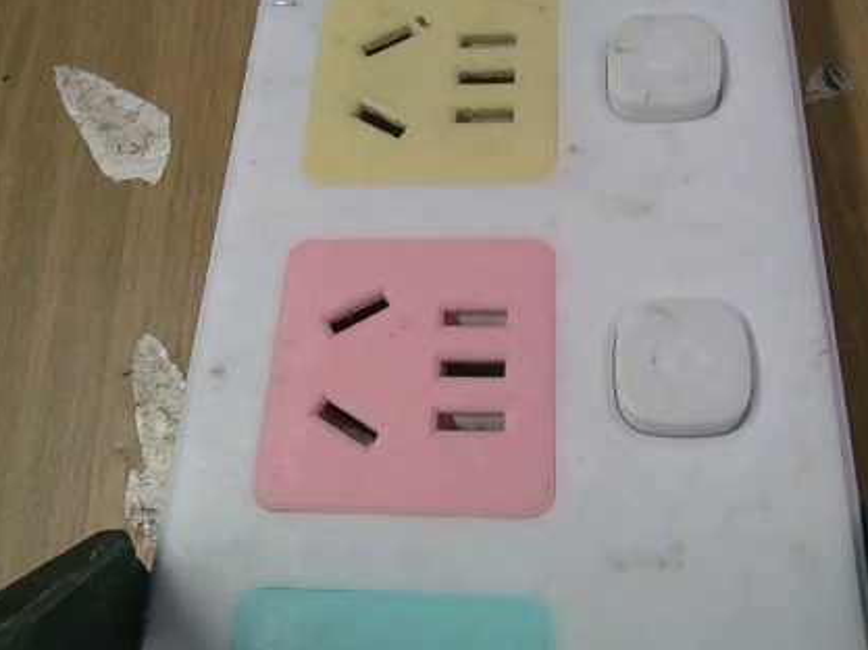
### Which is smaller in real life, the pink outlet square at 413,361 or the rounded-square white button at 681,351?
rounded-square white button

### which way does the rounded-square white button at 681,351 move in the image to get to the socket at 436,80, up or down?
up

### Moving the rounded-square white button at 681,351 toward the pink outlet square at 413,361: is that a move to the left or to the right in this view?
left

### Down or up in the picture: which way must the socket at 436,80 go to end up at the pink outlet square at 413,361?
down

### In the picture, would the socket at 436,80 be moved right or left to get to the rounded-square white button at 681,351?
right

